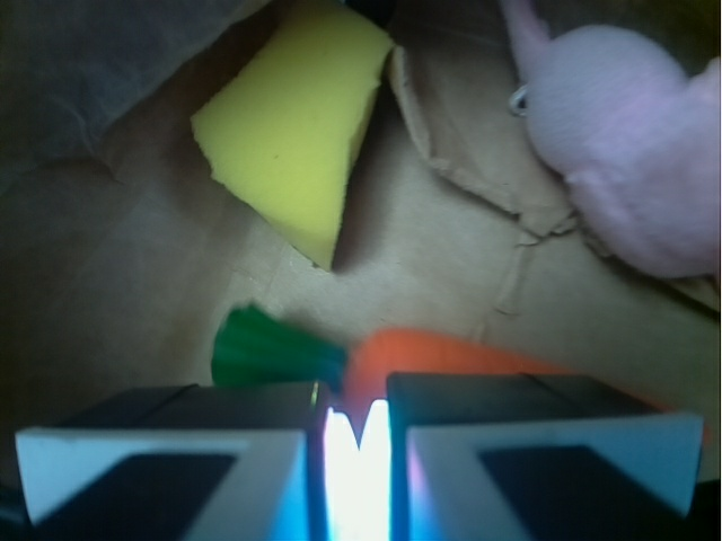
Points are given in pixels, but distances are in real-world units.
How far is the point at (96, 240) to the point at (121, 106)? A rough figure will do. That's roughly 35 mm.
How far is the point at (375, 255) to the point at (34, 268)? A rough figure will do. That's roughly 87 mm.
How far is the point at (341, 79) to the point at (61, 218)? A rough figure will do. That's roughly 76 mm.
